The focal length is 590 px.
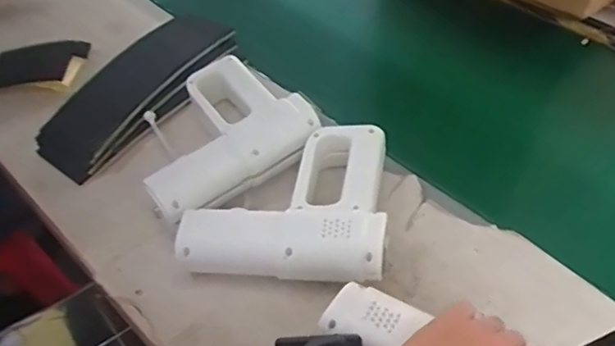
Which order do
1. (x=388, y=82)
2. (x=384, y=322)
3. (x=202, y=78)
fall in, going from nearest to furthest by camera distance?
1. (x=384, y=322)
2. (x=202, y=78)
3. (x=388, y=82)

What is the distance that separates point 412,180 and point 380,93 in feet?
1.935

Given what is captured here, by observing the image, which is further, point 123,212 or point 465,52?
point 465,52

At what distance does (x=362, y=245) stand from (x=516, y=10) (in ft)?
1.868

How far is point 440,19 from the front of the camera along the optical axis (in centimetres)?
109.0

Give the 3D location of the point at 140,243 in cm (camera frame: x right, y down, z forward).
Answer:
(-18.1, 7.7, 63.6)

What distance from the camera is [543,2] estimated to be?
88.1cm

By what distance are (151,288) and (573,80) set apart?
706 millimetres

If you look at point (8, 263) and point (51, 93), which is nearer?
point (51, 93)

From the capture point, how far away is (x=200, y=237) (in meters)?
0.584

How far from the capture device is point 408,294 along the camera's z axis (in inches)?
23.03

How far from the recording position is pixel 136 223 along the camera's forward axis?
0.649 metres

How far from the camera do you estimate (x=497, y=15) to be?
3.154 feet

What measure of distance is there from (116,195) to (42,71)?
0.338 m

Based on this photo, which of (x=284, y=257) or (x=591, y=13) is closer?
(x=284, y=257)

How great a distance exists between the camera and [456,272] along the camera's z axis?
62.3 cm

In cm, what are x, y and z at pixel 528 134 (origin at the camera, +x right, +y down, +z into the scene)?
(36.7, -6.3, 97.6)

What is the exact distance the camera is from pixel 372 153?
66.5 centimetres

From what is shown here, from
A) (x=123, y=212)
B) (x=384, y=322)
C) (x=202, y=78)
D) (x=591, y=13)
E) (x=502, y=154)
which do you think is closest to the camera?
(x=384, y=322)

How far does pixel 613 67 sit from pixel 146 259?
2.470 feet

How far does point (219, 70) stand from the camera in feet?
2.562

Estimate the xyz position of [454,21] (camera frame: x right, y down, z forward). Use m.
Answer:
(0.262, -0.269, 1.046)

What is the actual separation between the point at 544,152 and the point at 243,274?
636 mm
